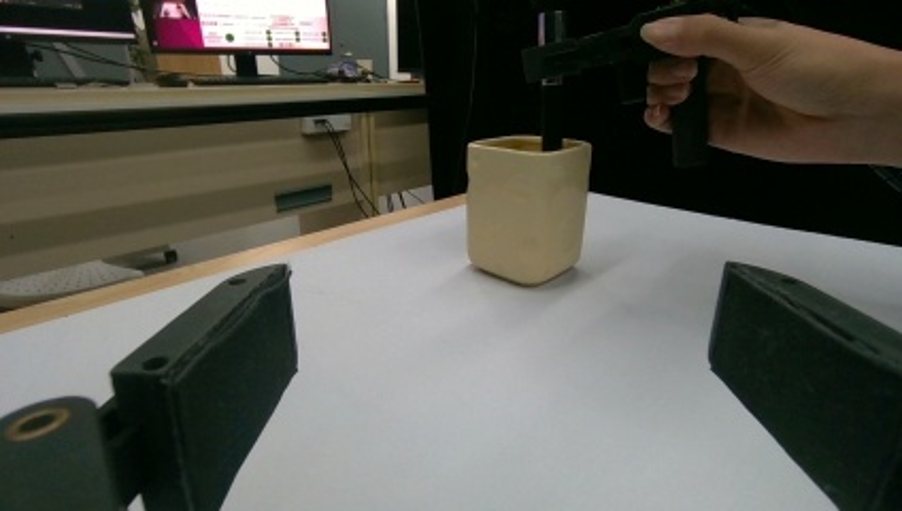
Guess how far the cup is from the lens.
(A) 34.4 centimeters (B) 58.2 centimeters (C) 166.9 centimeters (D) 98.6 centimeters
(A)
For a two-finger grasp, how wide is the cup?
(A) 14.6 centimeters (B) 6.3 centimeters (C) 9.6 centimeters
(C)
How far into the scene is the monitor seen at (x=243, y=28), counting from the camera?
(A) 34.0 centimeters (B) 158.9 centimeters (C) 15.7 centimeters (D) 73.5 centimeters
(B)
